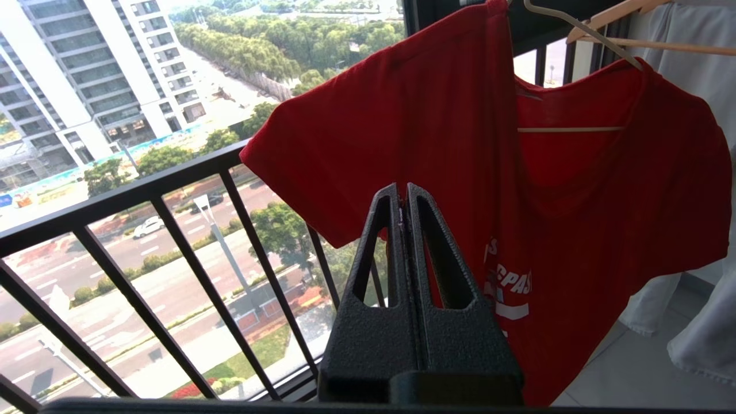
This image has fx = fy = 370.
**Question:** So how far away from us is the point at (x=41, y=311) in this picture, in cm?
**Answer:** 67.8 centimetres.

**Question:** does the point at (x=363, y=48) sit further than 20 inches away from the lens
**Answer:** Yes.

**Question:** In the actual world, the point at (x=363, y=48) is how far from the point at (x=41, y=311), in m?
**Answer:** 0.810 metres.

